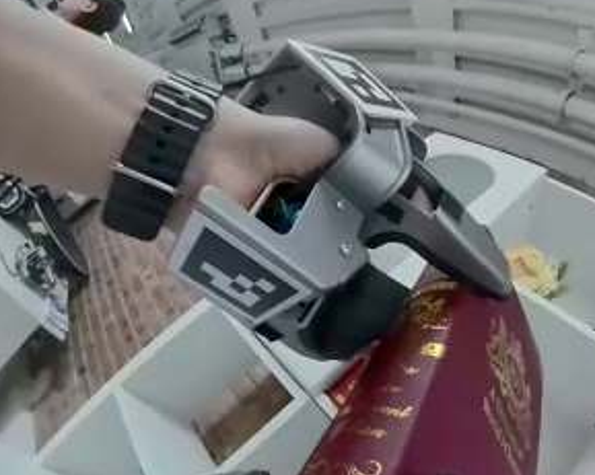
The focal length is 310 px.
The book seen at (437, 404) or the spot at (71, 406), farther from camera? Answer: the spot at (71, 406)
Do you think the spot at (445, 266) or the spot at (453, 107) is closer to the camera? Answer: the spot at (445, 266)
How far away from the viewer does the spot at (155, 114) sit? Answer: 13 cm
